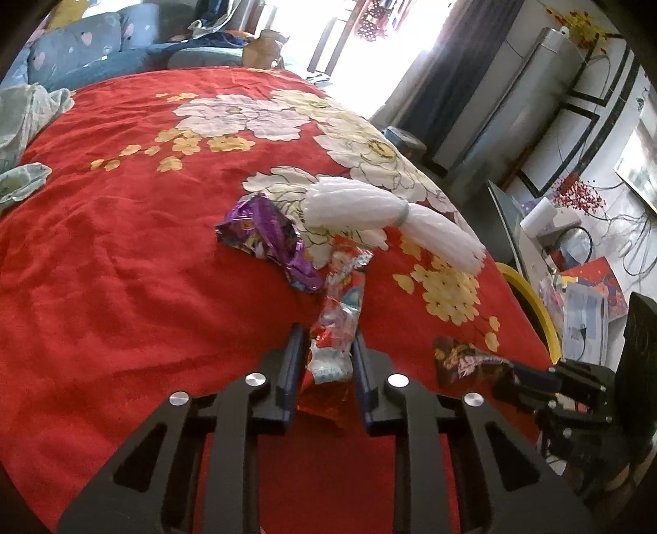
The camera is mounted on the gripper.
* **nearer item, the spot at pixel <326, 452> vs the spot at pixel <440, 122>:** The spot at pixel <326, 452>
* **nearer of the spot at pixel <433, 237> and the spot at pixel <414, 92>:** The spot at pixel <433, 237>
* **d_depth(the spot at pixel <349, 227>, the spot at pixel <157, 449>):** 12.3 cm
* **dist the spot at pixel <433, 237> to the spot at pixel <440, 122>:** 200.6 cm
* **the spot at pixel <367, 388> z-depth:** 7.6 cm
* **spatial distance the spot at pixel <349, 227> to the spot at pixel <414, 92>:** 198.9 cm
